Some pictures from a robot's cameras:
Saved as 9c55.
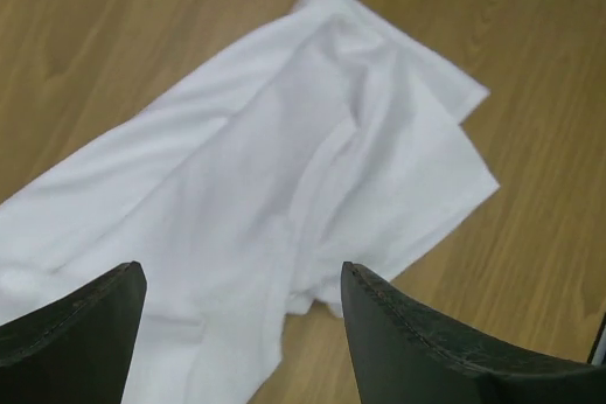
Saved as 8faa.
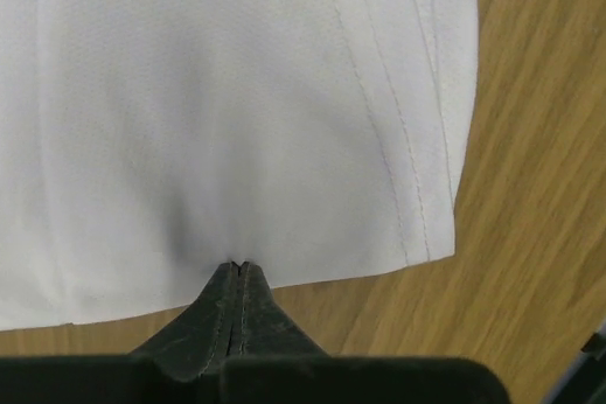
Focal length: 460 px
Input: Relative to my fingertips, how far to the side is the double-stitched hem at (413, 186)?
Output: 5.1 centimeters to the right.
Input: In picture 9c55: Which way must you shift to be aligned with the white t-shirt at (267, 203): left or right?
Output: Right.
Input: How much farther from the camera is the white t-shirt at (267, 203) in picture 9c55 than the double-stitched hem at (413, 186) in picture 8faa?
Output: 17.2 centimeters.
